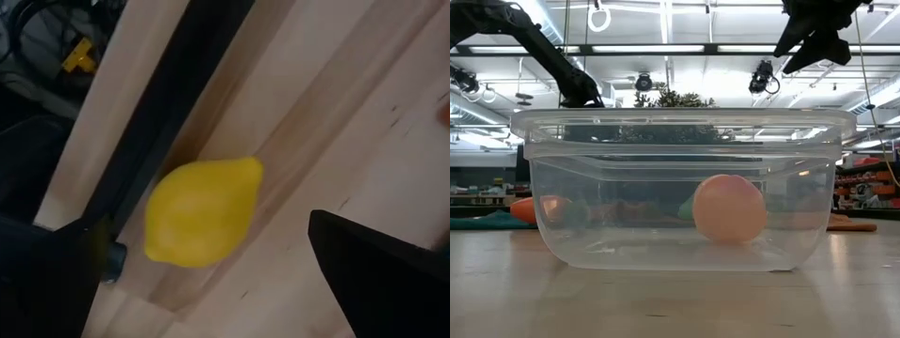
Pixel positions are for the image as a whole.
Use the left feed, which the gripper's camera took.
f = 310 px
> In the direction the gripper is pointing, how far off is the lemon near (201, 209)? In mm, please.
10 mm
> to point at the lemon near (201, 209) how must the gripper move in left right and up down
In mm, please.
left: 4 mm / up: 2 mm
